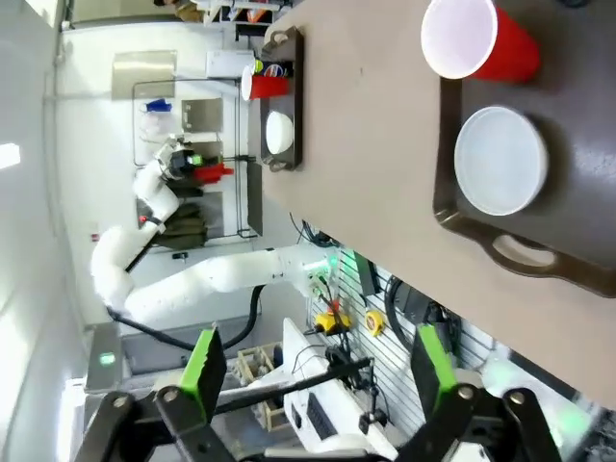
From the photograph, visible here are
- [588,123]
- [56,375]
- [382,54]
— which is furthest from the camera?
[56,375]

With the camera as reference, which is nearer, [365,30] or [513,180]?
[513,180]

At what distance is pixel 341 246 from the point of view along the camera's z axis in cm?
104.5

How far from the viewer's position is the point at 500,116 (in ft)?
1.074

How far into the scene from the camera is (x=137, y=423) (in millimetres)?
85

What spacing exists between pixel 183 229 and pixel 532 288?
4.060 meters

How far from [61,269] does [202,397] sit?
13.505 feet

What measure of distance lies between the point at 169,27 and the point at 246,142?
167.1 cm

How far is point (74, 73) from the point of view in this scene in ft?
9.294

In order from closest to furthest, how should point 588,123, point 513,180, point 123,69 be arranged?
point 588,123, point 513,180, point 123,69

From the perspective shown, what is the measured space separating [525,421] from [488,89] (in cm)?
39.8

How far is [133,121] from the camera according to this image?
335.7 cm

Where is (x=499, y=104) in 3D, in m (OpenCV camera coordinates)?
(0.225, -0.158, 0.350)

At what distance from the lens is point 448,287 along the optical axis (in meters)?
0.477

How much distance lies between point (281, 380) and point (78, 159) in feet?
11.435

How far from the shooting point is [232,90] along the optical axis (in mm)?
3718

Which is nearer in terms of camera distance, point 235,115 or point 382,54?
point 382,54

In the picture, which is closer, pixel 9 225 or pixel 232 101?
pixel 9 225

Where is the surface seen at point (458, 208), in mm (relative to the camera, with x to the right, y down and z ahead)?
(201, -40, 440)

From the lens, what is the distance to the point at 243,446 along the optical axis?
7.522 ft

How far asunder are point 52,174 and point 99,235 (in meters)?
0.963

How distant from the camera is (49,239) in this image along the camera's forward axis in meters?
2.880

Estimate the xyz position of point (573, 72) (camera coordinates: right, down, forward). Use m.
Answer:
(0.266, -0.167, 0.250)
